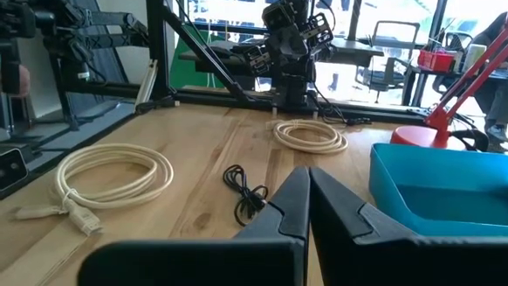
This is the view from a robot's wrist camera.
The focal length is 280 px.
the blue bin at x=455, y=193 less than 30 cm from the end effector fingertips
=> no
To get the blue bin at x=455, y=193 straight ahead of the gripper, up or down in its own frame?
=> down
